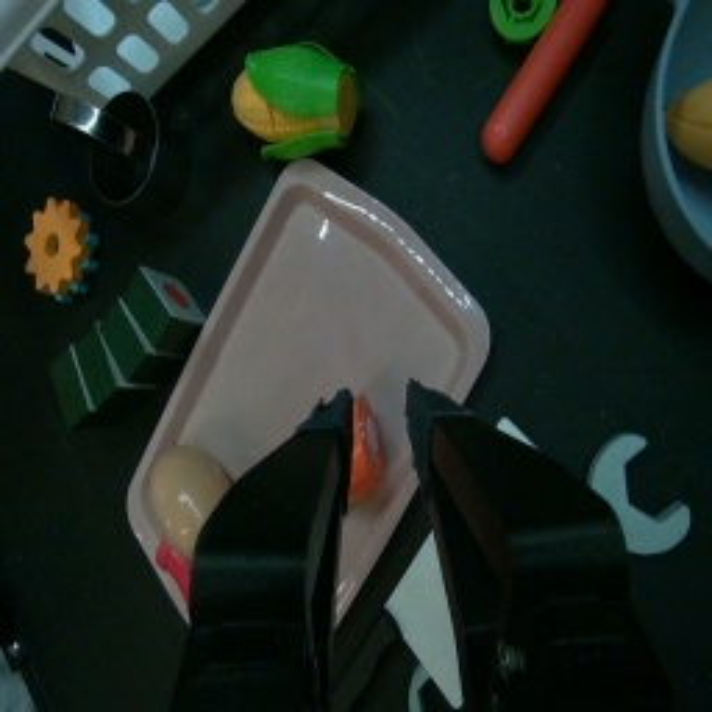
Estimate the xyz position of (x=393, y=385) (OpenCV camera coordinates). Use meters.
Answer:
(0.021, 0.014, 0.258)

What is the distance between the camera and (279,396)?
282 millimetres

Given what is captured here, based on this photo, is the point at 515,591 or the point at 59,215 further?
the point at 59,215

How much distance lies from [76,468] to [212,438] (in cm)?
12.9

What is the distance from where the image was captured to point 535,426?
23.2 centimetres

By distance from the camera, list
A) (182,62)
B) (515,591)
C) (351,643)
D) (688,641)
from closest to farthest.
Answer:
1. (515,591)
2. (688,641)
3. (351,643)
4. (182,62)

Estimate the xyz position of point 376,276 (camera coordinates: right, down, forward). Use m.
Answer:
(0.011, -0.035, 0.265)

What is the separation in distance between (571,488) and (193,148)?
1.030ft

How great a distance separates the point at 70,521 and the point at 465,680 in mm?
343

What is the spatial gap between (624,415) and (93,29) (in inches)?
13.52

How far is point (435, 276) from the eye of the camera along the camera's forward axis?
24.6 cm

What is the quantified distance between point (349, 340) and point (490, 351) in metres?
0.084

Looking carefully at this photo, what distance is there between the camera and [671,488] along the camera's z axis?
0.691 feet

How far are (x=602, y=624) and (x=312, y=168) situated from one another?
0.248m

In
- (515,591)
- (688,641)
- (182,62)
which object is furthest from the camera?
(182,62)

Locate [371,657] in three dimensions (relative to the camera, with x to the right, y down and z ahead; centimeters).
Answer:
(0.7, 13.2, 25.2)

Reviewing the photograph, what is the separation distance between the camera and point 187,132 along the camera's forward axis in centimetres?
32.0

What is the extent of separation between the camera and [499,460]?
92mm

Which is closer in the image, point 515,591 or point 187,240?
point 515,591

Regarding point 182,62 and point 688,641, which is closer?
point 688,641

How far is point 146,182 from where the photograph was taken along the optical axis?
11.29 inches

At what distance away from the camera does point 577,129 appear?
0.234m

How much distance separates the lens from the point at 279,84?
25.0 cm
